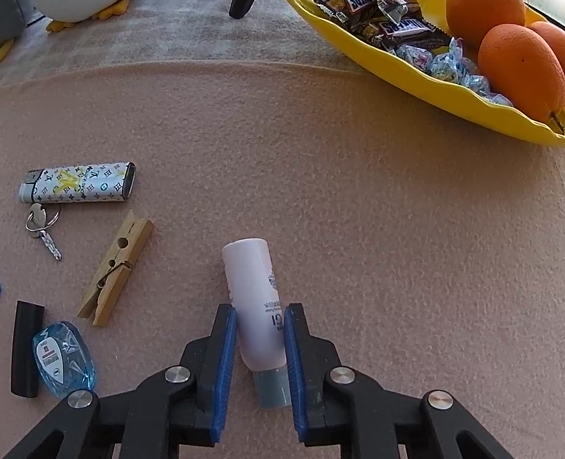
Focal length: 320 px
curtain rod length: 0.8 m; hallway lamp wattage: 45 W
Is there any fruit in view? Yes, some oranges.
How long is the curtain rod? The curtain rod is 0.8 m long.
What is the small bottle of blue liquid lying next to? It is lying next to a black cylinder-shaped object.
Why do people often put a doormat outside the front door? It lets people wipe dirt off their shoes before they come inside.
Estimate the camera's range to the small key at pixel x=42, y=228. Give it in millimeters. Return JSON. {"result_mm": 141}
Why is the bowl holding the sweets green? The bowl is actually yellow, not green.
